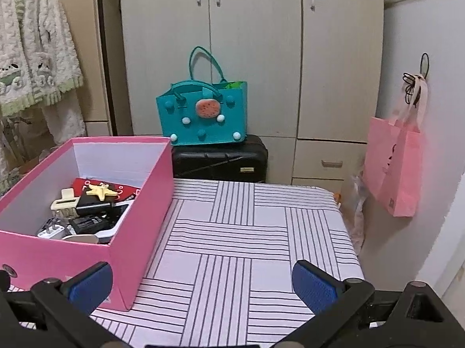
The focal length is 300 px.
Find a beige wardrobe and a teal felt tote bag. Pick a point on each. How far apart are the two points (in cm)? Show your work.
Beige wardrobe: pixel (249, 24), depth: about 97.8 cm
Teal felt tote bag: pixel (203, 114), depth: about 98.8 cm
Offset in the image plane: about 42.1 cm
Depth offset = 98.8 - 97.8 = 1.0 cm
Distance = sqrt(offset in the image plane^2 + depth offset^2) = sqrt(42.1^2 + 1.0^2) = 42.1 cm
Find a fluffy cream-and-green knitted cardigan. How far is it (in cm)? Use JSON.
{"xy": [16, 40], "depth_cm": 85.5}
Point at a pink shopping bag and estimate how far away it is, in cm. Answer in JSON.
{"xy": [394, 161], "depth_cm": 78.3}
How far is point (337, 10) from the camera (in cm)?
88.7
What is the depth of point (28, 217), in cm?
41.6
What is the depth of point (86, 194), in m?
0.505
